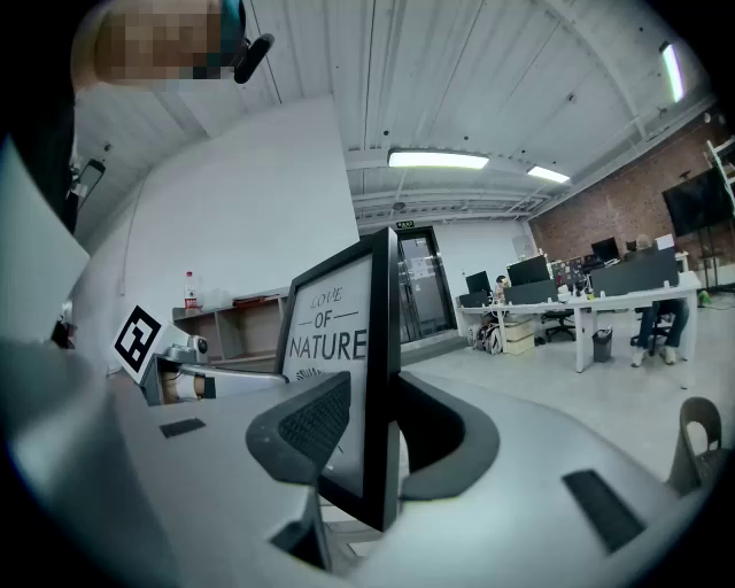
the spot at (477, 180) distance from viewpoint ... 251 centimetres
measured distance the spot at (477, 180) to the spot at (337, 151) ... 286 centimetres
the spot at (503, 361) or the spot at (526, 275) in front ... the spot at (526, 275)
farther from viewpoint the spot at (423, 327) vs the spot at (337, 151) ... the spot at (423, 327)
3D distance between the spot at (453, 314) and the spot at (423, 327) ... 79 centimetres
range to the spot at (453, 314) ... 386 centimetres
